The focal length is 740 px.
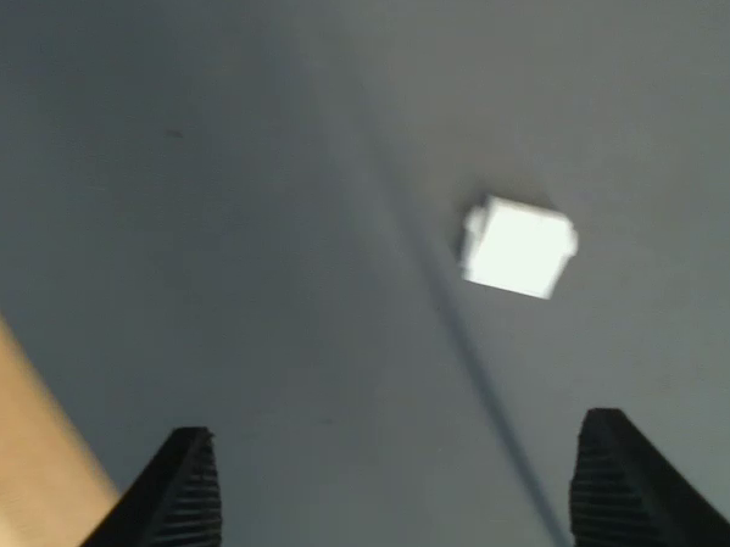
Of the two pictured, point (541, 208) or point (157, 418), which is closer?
point (541, 208)

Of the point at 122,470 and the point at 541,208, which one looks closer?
the point at 541,208

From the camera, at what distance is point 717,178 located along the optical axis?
22.2cm

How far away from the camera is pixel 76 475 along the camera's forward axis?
0.850 feet

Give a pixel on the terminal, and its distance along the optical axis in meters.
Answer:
(517, 247), 0.217 meters

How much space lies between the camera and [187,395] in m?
0.25

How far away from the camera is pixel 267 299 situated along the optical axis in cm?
23.6

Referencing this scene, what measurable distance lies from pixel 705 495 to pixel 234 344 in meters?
0.17

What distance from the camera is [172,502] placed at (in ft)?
0.32

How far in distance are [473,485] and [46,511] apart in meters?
0.15

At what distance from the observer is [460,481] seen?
0.26 meters

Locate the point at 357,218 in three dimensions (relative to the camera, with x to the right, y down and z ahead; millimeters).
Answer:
(-2, -17, 227)

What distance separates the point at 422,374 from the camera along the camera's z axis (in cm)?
24.5

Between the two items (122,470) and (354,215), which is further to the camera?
(122,470)

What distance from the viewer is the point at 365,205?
8.88 inches

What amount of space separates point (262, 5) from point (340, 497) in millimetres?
164

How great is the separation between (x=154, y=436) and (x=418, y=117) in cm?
13.9

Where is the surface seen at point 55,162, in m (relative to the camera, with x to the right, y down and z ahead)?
(-0.093, -0.033, 0.222)
